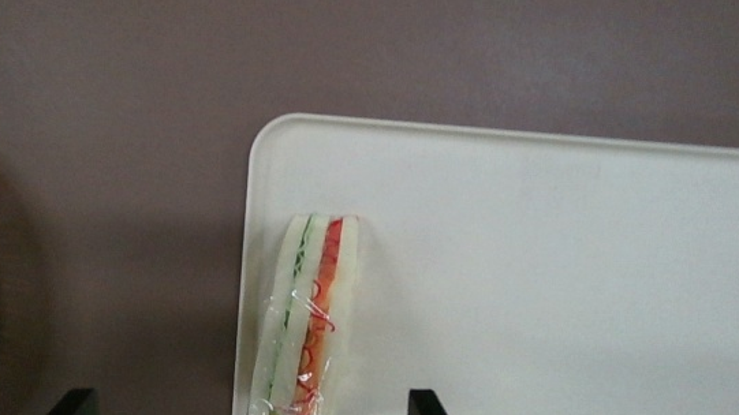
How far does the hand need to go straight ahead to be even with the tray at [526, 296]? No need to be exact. 0.19 meters
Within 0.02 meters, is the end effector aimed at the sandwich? No
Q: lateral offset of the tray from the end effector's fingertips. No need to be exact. Right by 0.16 meters
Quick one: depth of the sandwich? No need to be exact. 0.35 meters
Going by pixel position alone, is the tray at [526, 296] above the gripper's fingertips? Yes
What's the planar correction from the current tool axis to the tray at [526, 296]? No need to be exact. Right by 0.16 meters, down by 0.03 meters
